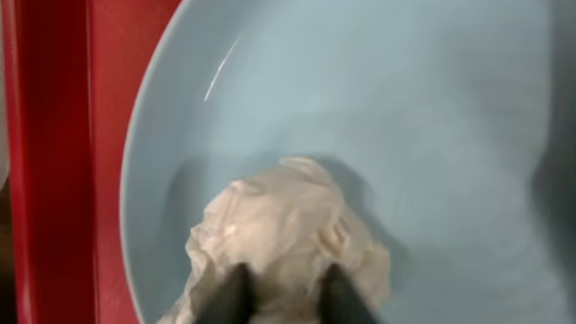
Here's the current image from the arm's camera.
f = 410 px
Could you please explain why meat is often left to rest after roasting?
Resting helps the meat hold on to its juices when it is sliced.

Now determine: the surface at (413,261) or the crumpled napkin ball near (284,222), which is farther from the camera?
surface at (413,261)

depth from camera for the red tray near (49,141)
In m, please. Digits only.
0.113

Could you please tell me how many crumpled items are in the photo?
Just one

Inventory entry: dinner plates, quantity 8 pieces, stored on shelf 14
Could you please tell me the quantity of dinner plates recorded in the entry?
8 pieces

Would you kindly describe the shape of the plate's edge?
Curved and rounded

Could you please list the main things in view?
A light blue plate, a crumpled whitish napkin, a red tray and dark gripper tips

